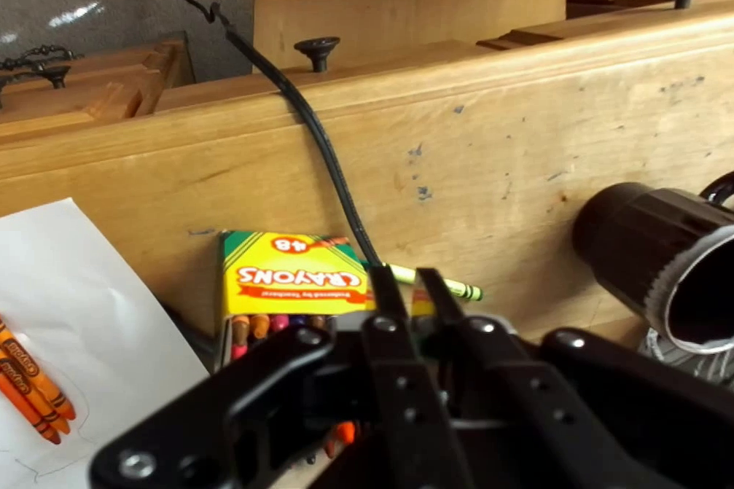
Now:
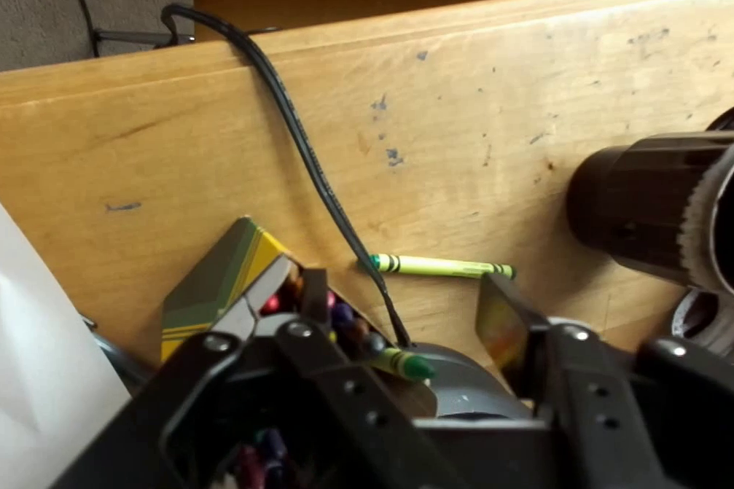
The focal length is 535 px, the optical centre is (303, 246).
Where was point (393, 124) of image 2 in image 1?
[426, 166]
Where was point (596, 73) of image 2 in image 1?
[622, 119]
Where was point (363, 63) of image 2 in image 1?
[404, 117]
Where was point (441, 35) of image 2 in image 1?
[478, 91]
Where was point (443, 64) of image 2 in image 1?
[477, 116]
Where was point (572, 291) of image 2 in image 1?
[566, 296]
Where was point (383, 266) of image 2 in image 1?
[398, 276]
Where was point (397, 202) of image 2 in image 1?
[422, 228]
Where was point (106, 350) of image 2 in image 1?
[187, 335]
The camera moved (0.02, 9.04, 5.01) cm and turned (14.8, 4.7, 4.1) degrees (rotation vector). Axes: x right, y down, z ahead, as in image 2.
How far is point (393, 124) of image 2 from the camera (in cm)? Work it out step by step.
In image 1: (426, 166)
Lens distortion: small
Corrected for the turn = (426, 166) rotated by (-14.8, -4.7, -4.1) degrees = (379, 298)
Shift in y = 298 - 124 = 174 px
Pixels from centre = 298 - 246 = 52 px
Depth = (focal length · move down - pixels from centre · move ahead) / shift = (535 · 9.04 - 52 · 5.01) / 174 = (4836.4 - 260.52) / 174 = 4575.88 / 174 = 26.3 cm
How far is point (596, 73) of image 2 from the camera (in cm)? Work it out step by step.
In image 1: (622, 119)
Lens distortion: small
Corrected for the turn = (622, 119) rotated by (-14.8, -4.7, -4.1) degrees = (552, 243)
Shift in y = 243 - 73 = 170 px
Pixels from centre = 243 - 246 = -3 px
Depth = (focal length · move down - pixels from centre · move ahead) / shift = (535 · 9.04 - (-3) · 5.01) / 170 = (4836.4 - (-15.03)) / 170 = 4851.43 / 170 = 28.5 cm
